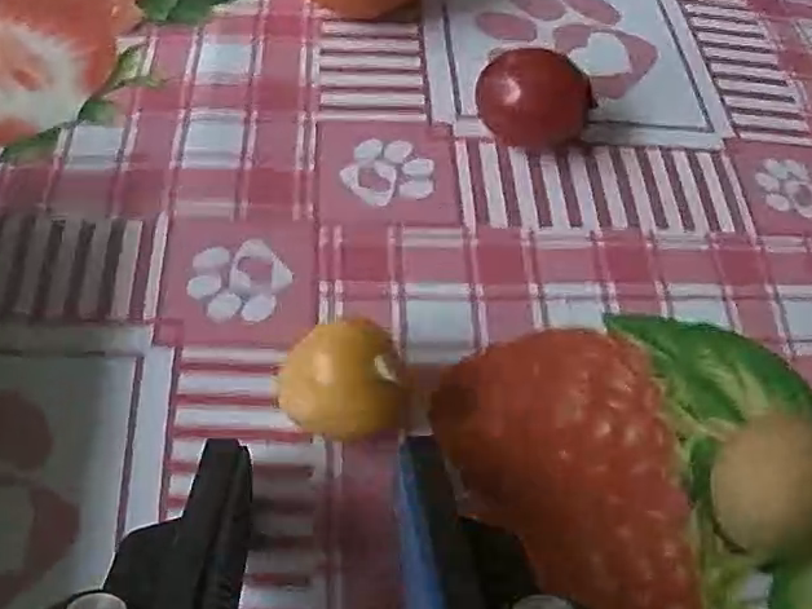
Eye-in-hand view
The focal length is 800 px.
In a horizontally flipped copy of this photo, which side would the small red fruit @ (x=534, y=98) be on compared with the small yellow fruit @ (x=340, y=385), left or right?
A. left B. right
A

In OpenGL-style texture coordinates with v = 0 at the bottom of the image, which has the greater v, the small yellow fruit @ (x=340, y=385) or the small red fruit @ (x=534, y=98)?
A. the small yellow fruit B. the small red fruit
B

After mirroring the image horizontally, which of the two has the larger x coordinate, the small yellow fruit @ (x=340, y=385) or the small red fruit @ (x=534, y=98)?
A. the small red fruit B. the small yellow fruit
B

